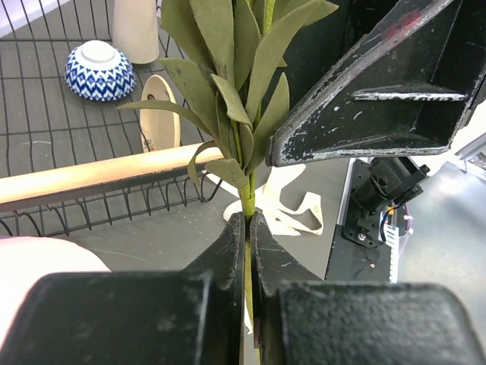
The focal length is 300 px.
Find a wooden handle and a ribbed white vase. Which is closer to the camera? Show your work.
Wooden handle: at (51, 182), depth ≈ 23.3 cm
Ribbed white vase: at (135, 26), depth ≈ 51.4 cm
Depths: 23.3 < 51.4
Closer to the camera: wooden handle
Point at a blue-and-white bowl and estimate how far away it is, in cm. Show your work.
Pixel: (100, 75)
Opposite edges: (100, 41), (100, 100)
Size in pixels = 100 − 41 = 59 px
Real size ≈ 9.7 cm
Distance = focal length × real size / size in pixels = 300 × 9.7 / 59 = 49.3 cm
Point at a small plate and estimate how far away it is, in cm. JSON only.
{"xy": [159, 125], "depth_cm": 46.1}
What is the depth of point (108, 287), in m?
0.033
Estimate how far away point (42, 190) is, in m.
0.232
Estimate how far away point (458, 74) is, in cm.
11.1
